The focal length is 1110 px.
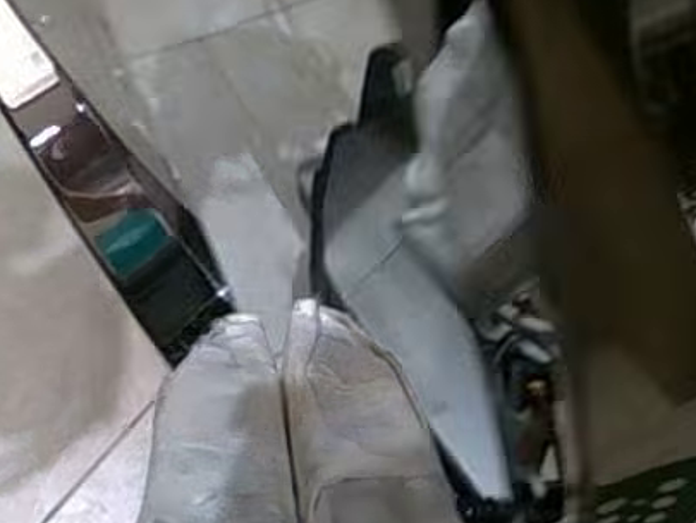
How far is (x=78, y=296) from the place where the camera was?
38.22 inches

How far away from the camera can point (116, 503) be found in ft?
2.954

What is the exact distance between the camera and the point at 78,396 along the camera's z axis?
0.938 metres

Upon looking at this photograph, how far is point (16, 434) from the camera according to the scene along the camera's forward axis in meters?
0.927

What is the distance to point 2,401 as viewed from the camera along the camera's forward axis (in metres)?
0.938
